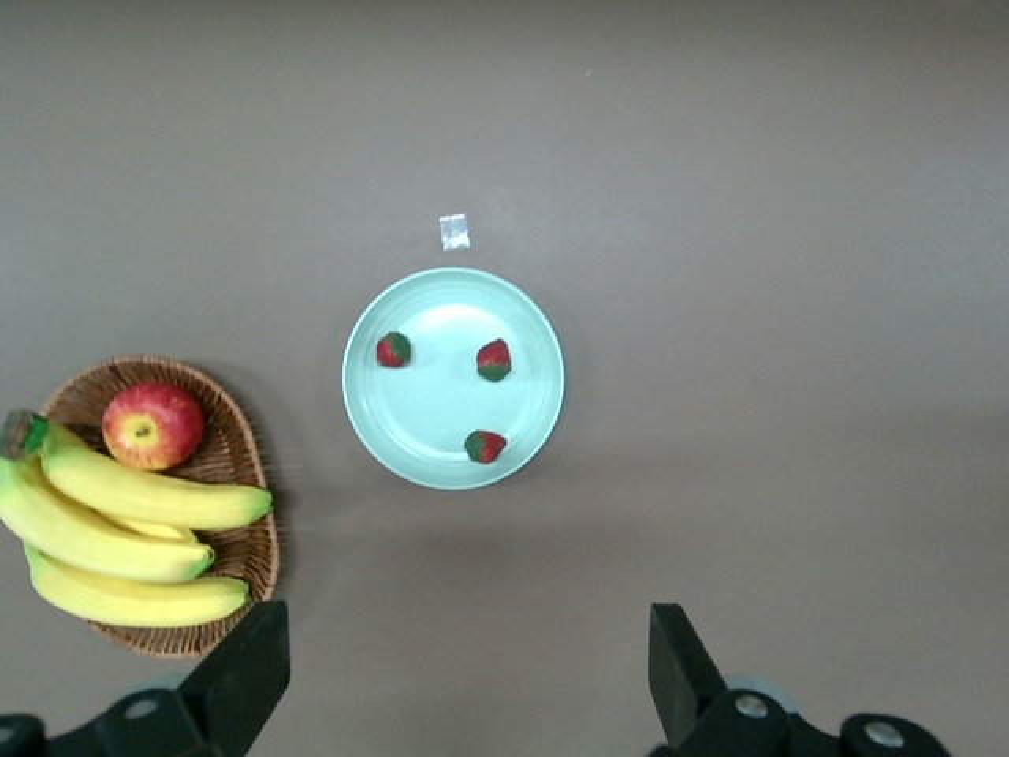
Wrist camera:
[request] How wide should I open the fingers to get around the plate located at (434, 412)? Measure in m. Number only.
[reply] 0.198
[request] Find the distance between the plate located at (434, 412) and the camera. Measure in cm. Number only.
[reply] 56.4
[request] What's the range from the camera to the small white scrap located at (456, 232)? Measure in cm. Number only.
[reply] 55.6
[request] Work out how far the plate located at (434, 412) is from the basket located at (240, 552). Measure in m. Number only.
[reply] 0.227
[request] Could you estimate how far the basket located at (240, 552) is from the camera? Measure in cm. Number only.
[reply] 57.1
